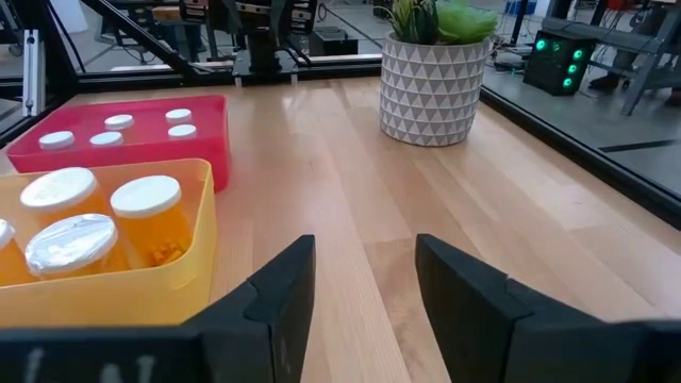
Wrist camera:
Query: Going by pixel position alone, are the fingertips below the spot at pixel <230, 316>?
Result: no
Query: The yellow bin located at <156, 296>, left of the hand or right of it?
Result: left
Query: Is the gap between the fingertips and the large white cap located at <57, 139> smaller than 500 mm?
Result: yes
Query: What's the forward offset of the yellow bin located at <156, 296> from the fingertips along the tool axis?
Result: 6.7 cm
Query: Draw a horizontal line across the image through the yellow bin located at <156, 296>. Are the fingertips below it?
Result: no
